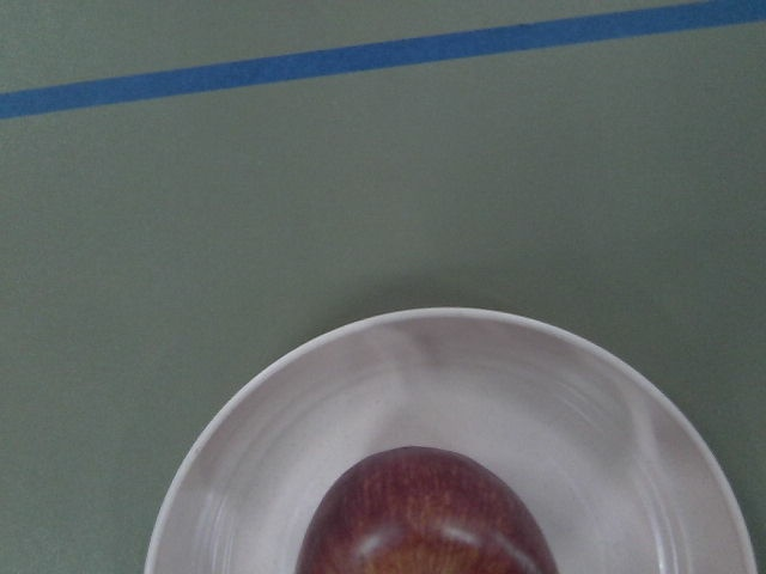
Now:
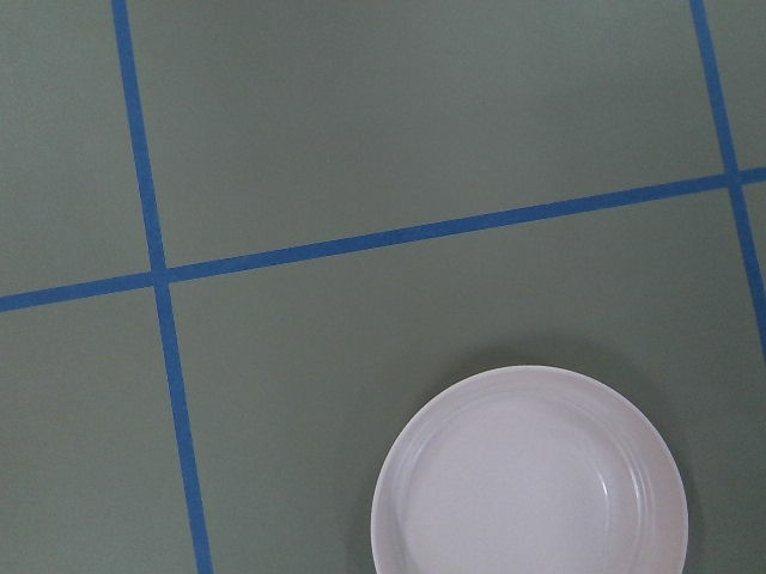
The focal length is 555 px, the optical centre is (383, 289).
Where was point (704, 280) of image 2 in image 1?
out of view
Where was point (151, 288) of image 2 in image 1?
out of view
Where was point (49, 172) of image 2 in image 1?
out of view
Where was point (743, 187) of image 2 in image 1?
out of view
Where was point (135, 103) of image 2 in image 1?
out of view
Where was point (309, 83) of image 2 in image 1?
out of view
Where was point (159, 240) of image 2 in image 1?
out of view
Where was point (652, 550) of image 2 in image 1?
out of view
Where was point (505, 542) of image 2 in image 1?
out of view
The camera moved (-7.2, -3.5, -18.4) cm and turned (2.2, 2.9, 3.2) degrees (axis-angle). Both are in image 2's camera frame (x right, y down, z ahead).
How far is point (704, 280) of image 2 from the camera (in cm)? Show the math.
Same point in image 1: out of view, so can't triangulate
Depth by eye ≈ 39.0 cm
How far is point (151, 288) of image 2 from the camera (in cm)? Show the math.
Same point in image 1: out of view, so can't triangulate
Depth by eye ≈ 38.6 cm
